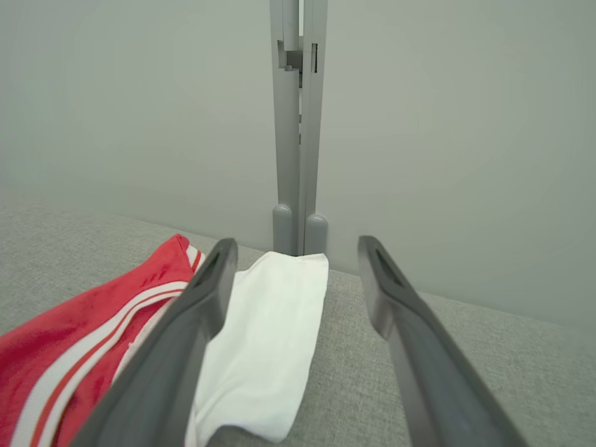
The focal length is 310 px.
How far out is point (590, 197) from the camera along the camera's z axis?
1.239 ft

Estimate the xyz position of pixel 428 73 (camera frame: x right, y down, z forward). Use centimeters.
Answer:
(15.5, -17.8, 36.6)

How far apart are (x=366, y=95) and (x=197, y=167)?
0.33 metres

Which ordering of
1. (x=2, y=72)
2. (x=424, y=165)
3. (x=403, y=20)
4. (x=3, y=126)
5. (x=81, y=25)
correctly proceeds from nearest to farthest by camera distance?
(x=403, y=20) < (x=424, y=165) < (x=81, y=25) < (x=2, y=72) < (x=3, y=126)

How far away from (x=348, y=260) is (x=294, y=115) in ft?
0.88

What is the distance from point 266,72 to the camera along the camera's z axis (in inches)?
17.37

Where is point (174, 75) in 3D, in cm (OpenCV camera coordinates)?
(-20.2, -24.3, 48.9)

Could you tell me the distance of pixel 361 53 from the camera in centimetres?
37.8

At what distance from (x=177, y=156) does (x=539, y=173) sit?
56.7 cm

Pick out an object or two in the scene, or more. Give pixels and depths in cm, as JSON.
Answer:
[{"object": "grey upright post", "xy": [296, 125], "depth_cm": 46.0}]

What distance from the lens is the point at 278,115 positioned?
46.6 cm

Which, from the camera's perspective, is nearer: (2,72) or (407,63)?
(407,63)

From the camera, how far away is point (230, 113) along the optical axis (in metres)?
0.49

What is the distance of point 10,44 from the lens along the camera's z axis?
0.56 m

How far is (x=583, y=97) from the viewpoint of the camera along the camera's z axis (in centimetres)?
32.9

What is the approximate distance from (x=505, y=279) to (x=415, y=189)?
201 millimetres

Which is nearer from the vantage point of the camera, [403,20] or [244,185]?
[403,20]

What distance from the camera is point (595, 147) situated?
0.35 meters
